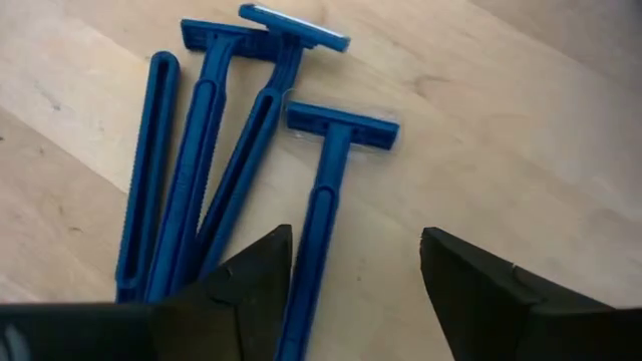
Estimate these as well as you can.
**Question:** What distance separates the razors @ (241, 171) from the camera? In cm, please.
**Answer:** 11.9 centimeters

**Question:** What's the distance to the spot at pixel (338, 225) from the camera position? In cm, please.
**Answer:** 12.3 centimeters

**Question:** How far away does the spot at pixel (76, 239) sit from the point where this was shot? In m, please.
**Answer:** 0.121 meters

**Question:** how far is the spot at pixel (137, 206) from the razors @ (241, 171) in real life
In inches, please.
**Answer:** 1.5 inches

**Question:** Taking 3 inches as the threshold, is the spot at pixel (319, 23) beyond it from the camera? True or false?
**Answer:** true

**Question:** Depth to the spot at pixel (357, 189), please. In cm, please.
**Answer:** 12.5 centimeters

